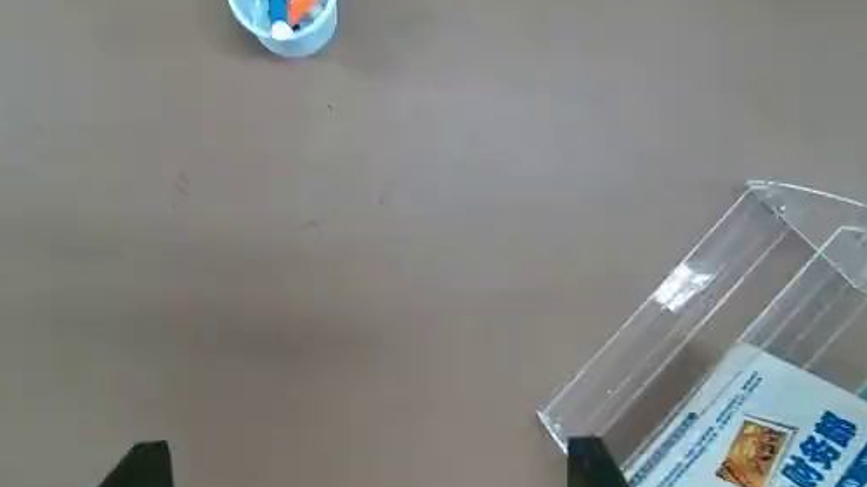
Based on the hand-eye camera, up or down to aim at the white booklet at (829, 465)? Answer: Down
Still short of the white booklet at (829, 465) after the jaws advance 20 centimetres straight ahead? Answer: Yep
In which direction and by how much should the end effector translate sideways to align with the white booklet at (829, 465), in cm? Answer: Right 29.3 centimetres
